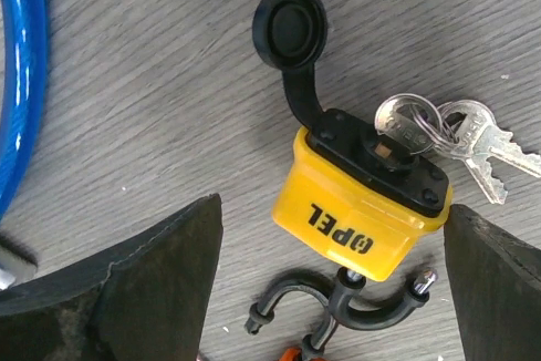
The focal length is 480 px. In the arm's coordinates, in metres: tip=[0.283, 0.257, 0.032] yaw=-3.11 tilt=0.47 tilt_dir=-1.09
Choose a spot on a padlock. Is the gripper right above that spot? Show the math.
Padlock: at (365, 196)
Spot straight below the gripper: (328, 214)
Offset right in the picture ≈ 0.013 m
Offset up in the picture ≈ 0.013 m
Picture right, in the arm's axes = (cos(yaw), sin(yaw)) = (cos(-3.11), sin(-3.11)) = (-1.000, -0.032)
Picture up, in the arm's axes = (-sin(yaw), cos(yaw)) = (0.032, -1.000)
Move = offset right · picture right + offset up · picture up = 0.013 · (-1.000, -0.032) + 0.013 · (0.032, -1.000) = (-0.013, -0.013) m
Goal = tip + move = (0.283, 0.257) + (-0.013, -0.013) = (0.270, 0.244) m
Length of the move = √((-0.013)² + (-0.013)²) = 0.018 m
Lined up (within 0.02 m)? 0.018 < 0.02, so yes
